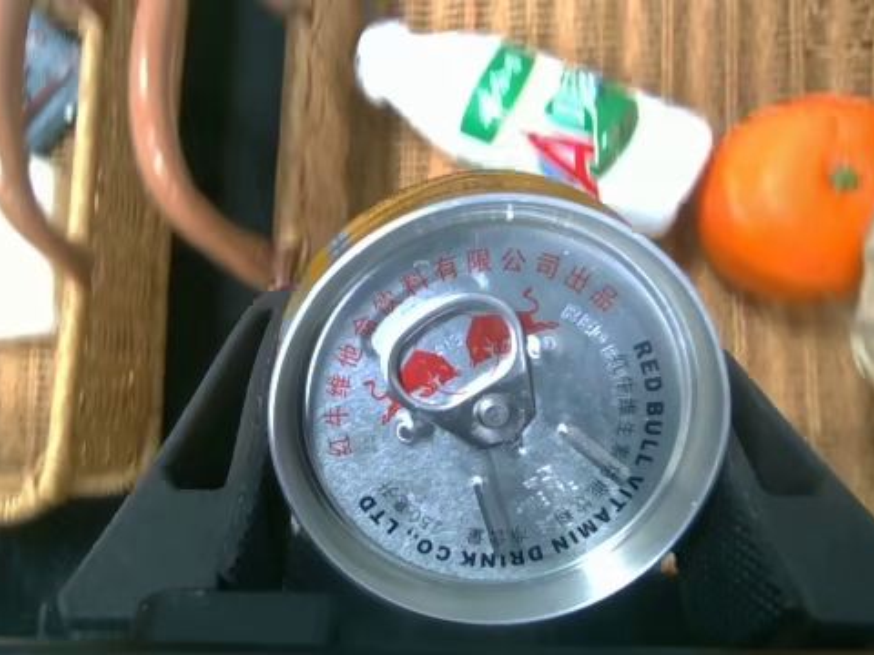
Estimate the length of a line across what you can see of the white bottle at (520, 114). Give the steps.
Actual size ≈ 14.8 cm
Edge pixels: (356, 51), (697, 182)
Apparent size = √((697 − 356)² + (182 − 51)²) = 365 px
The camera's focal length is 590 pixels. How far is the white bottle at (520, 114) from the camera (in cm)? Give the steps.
Distance = focal length × actual size ÷ apparent size = 590 × 14.8 ÷ 365 = 23.9 cm
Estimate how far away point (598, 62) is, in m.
0.276
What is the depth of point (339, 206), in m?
0.271
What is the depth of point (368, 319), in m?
0.087
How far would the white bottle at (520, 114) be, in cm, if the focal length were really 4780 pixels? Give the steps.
Distance = focal length × actual size ÷ apparent size = 4780 × 14.8 ÷ 365 = 193.8 cm
